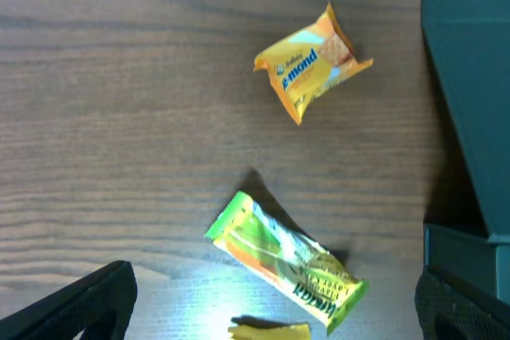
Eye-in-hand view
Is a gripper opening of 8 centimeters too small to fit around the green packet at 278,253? No.
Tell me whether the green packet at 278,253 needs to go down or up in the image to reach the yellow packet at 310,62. Up.
